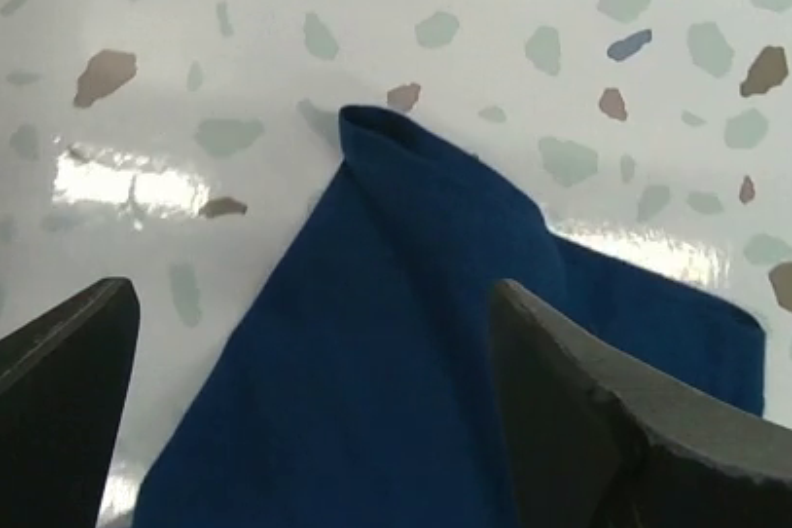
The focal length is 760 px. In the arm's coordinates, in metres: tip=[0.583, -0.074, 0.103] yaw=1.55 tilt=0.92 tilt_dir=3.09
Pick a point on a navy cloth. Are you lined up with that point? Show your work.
Navy cloth: at (327, 493)
Where the gripper would land if lowered straight down: (308, 273)
Offset right in the picture ≈ 0.006 m
Offset up in the picture ≈ -0.065 m
Picture right, in the arm's axes = (cos(yaw), sin(yaw)) = (cos(1.55), sin(1.55)) = (0.021, 1.000)
Picture up, in the arm's axes = (-sin(yaw), cos(yaw)) = (-1.000, 0.021)
Move = offset right * picture right + offset up * picture up = 0.006 * (0.021, 1.000) + (-0.065) * (-1.000, 0.021) = (0.065, 0.005) m
Target = tip + move = (0.583, -0.074) + (0.065, 0.005) = (0.648, -0.069) m
Length of the move = sqrt(0.065^2 + 0.005^2) = 0.065 m
Lined up (within 0.02 m)? 0.065 >= 0.02, so no
